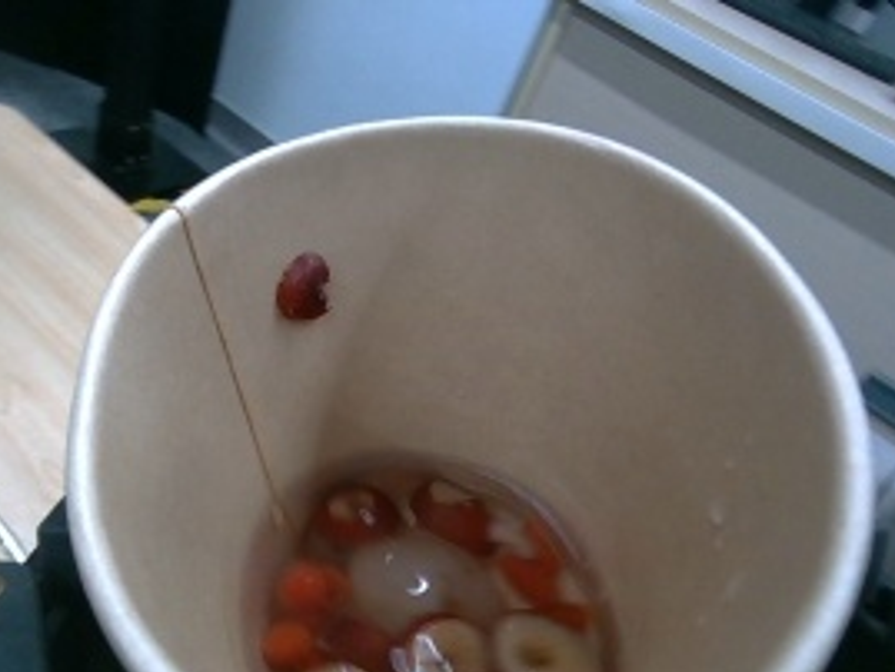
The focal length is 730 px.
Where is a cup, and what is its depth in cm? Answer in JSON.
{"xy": [590, 334], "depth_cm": 11.2}
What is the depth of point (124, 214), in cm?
56.3
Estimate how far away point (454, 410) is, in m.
0.144
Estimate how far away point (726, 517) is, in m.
0.088
